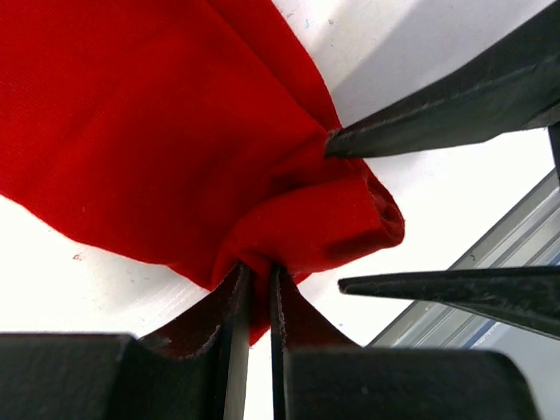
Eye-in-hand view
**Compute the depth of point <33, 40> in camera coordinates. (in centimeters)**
9.8cm

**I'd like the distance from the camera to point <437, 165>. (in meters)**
0.189m

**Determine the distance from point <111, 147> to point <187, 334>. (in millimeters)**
64mm

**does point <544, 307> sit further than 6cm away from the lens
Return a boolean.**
true

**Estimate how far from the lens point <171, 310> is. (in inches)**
6.2in

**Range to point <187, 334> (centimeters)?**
7.8cm

